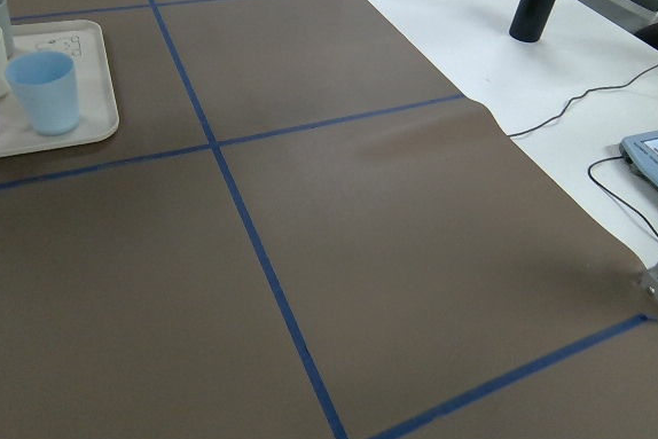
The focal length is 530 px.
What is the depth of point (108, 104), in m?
0.725
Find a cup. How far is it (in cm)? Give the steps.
Location: (40, 77)
Opposite edges: (37, 51), (50, 134)
Size in the image = sqrt((50 - 37)^2 + (134 - 51)^2) = 84 px
Physical size ≈ 10.3 cm
Distance = focal length * physical size / size in the image = 530 * 10.3 / 84 = 65.0 cm
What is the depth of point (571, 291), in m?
0.565
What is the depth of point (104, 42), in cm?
84.4
